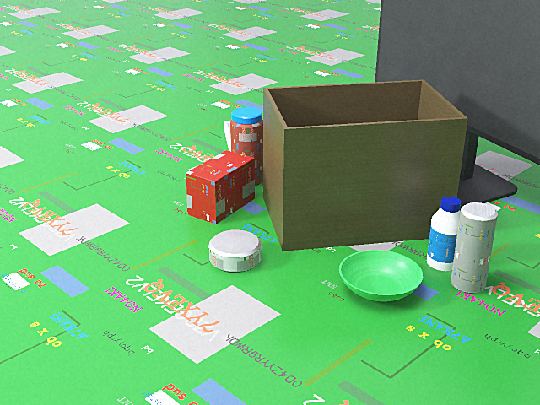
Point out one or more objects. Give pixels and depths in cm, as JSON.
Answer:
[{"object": "bottle", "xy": [444, 234], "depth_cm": 116.2}, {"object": "bowl", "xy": [380, 274], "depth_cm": 117.1}]

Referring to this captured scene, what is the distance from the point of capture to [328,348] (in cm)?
101.5

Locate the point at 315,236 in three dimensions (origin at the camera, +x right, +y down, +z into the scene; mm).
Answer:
(77, 57, 1240)

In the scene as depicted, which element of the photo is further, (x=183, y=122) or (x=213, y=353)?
(x=183, y=122)

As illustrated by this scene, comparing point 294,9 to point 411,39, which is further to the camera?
point 294,9

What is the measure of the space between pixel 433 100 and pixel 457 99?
130 mm

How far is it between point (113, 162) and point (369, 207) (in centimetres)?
60.0

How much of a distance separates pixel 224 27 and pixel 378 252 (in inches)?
62.24

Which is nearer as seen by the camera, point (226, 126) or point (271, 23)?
point (226, 126)

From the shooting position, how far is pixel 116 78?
205.3 cm

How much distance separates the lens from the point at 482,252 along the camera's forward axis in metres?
1.097

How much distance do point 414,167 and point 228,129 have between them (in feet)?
1.923

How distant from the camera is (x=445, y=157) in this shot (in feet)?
3.976

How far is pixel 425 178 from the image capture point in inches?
48.20

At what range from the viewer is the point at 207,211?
51.98 inches

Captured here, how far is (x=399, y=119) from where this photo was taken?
138.2 centimetres

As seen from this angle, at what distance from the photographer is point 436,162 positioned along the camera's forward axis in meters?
1.214

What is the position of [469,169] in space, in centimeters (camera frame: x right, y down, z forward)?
(39.5, -6.6, 146.2)
